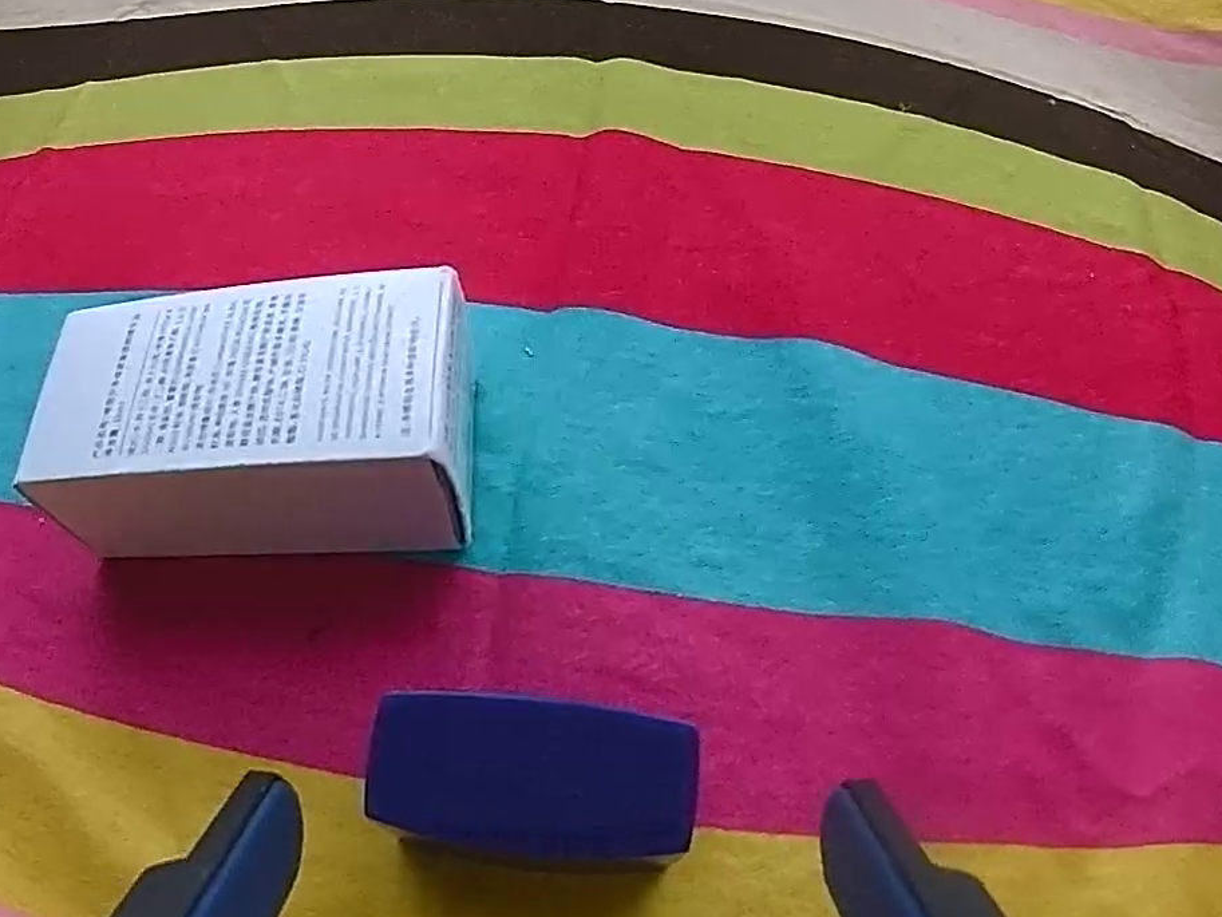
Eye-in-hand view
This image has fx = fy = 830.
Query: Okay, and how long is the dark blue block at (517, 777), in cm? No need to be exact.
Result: approx. 5 centimetres
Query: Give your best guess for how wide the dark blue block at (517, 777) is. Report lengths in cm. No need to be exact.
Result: approx. 2 centimetres
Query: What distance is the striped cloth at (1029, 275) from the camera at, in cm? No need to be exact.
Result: approx. 19 centimetres
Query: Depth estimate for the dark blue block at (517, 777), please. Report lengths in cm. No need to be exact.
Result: approx. 12 centimetres
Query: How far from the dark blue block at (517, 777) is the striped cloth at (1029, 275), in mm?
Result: approx. 190 millimetres
